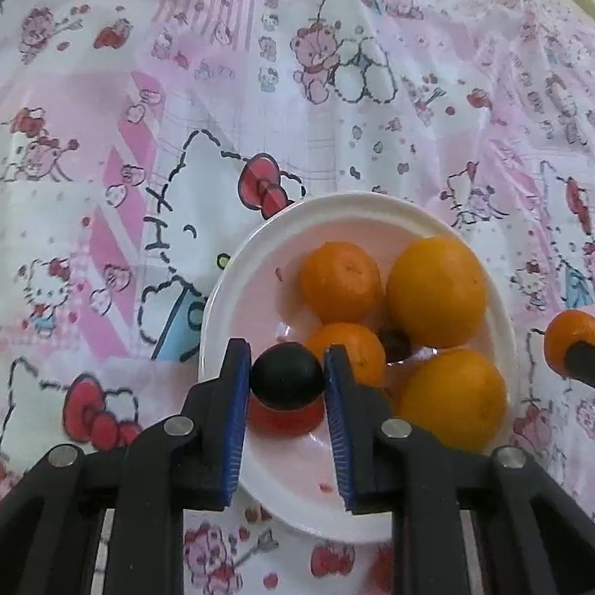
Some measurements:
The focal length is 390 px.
**Which has less clearance from the photo's top edge, the red cherry tomato at (267, 422) or the small orange at (339, 278)?**
The small orange

**Suppose scene points in front of the lens get negative z values. Which object's z is the maximum of the two, the red cherry tomato at (267, 422) or the dark fruit at (288, 376)?**
The dark fruit

